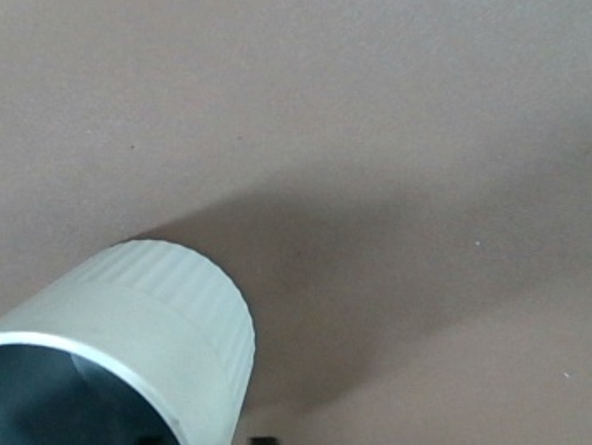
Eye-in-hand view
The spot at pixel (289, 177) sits 22.5 cm from the camera.
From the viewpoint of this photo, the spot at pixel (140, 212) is 23.1 cm away.
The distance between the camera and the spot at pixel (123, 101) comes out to 22.3 cm.
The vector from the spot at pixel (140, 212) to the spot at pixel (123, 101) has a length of 3.9 cm.
